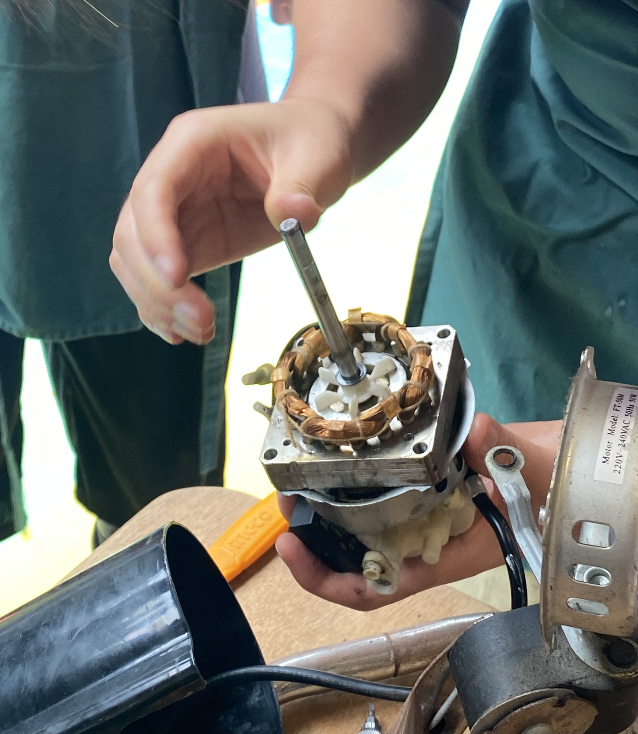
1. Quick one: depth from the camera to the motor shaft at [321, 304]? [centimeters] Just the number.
43.9
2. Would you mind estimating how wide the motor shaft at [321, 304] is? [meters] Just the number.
0.008
